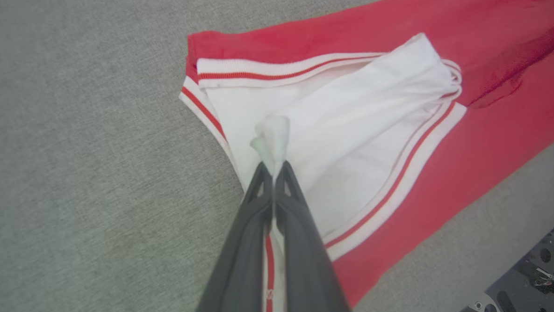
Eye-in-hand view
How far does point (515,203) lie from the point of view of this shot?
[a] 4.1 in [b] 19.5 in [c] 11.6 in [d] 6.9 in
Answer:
d
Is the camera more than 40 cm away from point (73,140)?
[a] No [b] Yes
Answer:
a
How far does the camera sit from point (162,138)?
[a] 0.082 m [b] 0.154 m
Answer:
b
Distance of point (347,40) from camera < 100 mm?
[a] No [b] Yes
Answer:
a
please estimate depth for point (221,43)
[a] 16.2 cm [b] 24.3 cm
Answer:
a
